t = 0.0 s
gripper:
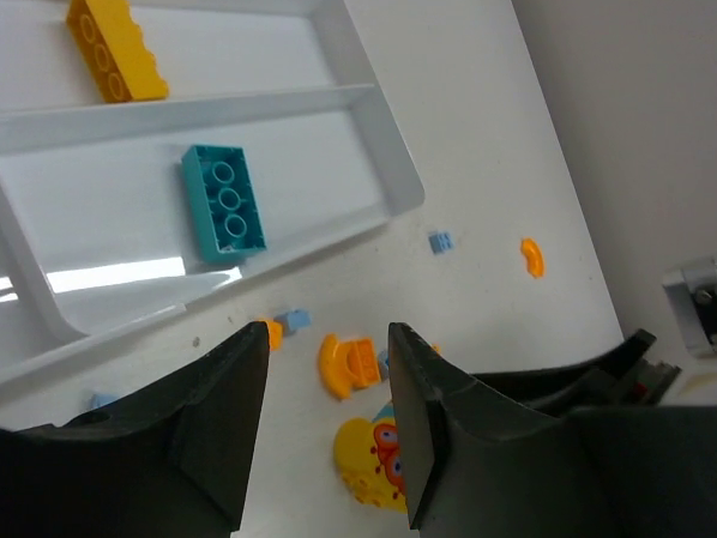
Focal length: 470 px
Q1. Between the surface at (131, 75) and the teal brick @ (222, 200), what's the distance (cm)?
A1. 8 centimetres.

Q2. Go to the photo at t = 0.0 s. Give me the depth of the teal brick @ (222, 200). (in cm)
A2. 27 centimetres.

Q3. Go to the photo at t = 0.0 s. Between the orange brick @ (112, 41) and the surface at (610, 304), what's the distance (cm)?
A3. 63 centimetres.

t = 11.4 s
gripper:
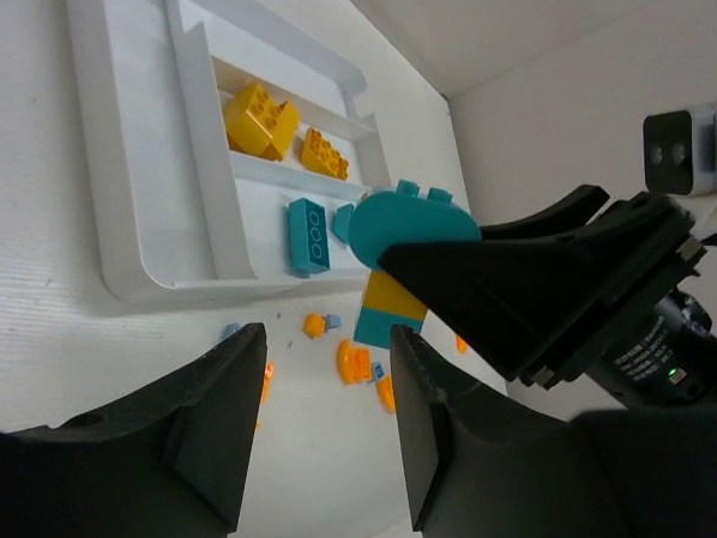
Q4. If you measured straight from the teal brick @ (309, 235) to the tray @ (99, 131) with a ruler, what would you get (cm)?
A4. 19 centimetres.

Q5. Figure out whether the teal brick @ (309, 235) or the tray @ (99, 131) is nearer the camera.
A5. The tray.

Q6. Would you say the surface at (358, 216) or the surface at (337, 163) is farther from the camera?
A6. The surface at (337, 163).

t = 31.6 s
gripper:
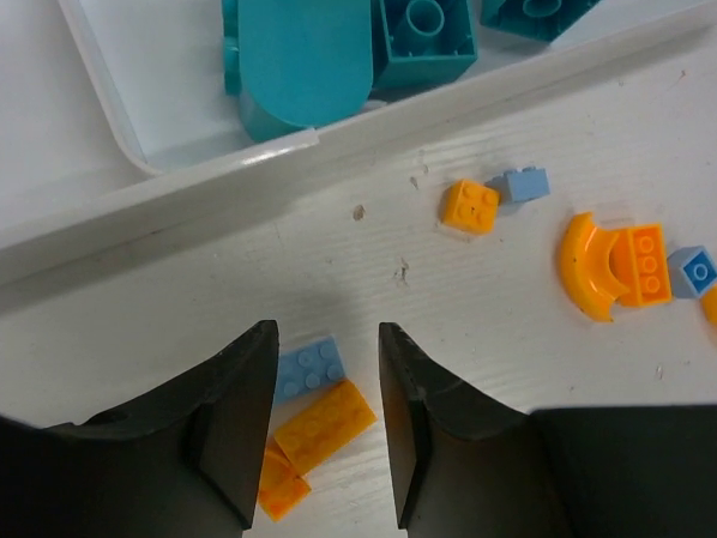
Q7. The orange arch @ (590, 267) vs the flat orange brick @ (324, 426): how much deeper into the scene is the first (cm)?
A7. 3 centimetres.

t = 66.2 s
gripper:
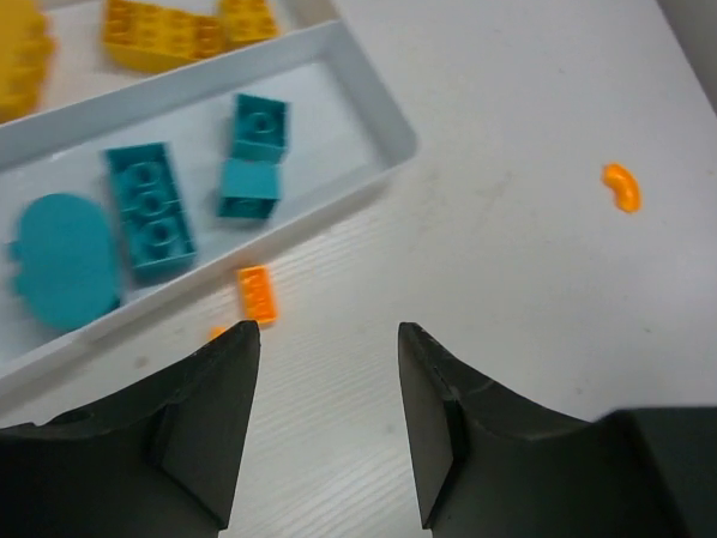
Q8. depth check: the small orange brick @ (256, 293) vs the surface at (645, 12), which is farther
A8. The surface at (645, 12).

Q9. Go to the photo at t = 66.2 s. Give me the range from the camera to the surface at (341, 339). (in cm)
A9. 28 centimetres.

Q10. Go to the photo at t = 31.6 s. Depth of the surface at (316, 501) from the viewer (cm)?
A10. 16 centimetres.

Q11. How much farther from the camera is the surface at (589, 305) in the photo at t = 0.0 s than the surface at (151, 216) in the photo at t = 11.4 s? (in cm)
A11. 27 centimetres.

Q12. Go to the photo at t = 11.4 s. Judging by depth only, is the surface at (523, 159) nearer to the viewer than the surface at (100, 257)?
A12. Nope.

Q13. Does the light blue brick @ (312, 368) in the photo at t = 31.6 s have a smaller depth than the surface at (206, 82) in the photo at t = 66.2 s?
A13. Yep.

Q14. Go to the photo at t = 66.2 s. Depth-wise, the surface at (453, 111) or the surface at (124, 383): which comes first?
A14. The surface at (124, 383).

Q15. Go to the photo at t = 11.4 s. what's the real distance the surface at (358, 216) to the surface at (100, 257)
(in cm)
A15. 17 centimetres.

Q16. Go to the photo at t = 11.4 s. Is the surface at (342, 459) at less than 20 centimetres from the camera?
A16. Nope.

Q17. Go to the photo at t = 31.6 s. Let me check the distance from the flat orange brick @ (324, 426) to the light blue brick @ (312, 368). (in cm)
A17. 2 centimetres.

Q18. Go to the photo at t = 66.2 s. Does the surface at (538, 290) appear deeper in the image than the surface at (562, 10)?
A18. Nope.

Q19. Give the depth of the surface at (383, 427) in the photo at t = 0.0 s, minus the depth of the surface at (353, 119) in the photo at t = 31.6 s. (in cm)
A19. 15 centimetres.

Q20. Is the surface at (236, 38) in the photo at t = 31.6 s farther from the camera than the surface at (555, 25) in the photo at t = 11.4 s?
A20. Nope.

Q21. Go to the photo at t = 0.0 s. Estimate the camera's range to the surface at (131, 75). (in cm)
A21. 24 centimetres.

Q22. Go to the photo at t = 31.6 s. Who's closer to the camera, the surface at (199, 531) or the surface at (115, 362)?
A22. The surface at (199, 531).

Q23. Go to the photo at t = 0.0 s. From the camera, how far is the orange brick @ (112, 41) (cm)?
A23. 23 centimetres.

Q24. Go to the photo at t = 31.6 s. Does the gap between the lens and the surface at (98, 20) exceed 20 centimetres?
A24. Nope.

